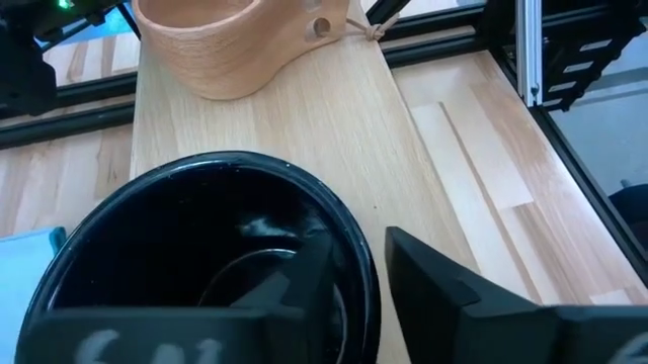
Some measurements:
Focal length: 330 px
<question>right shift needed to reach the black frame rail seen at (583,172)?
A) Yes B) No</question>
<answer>A</answer>
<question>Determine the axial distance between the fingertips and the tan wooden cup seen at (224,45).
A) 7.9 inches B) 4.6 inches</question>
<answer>B</answer>
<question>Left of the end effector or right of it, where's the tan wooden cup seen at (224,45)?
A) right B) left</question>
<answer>B</answer>
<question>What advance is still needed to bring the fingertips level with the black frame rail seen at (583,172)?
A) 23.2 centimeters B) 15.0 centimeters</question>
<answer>A</answer>
